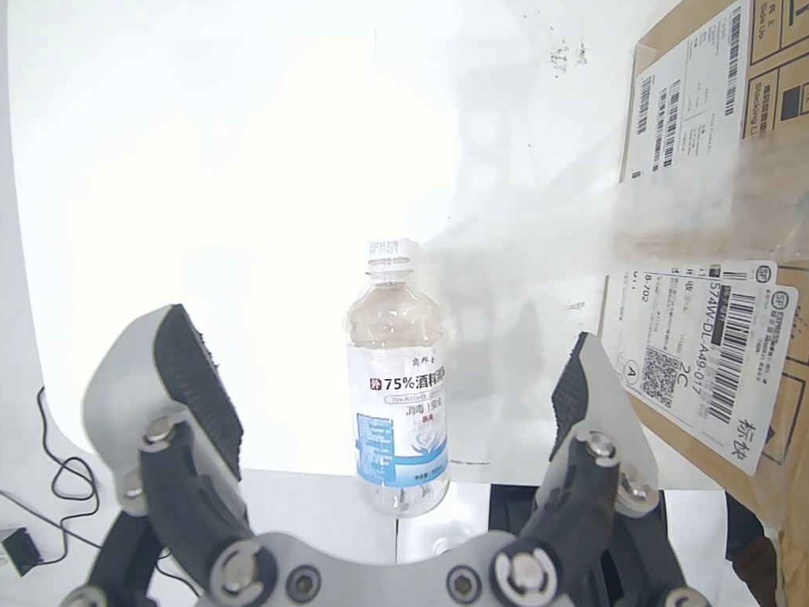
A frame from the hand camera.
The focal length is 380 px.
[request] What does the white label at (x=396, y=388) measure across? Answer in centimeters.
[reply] 5.6 centimeters.
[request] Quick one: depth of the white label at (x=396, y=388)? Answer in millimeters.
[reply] 215 millimeters.
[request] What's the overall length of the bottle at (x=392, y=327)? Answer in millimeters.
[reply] 171 millimeters.
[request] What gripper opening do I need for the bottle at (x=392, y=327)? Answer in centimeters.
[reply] 5.7 centimeters.
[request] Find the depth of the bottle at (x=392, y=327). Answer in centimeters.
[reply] 21.6 centimeters.
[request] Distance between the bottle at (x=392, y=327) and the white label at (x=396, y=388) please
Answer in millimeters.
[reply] 35 millimeters.
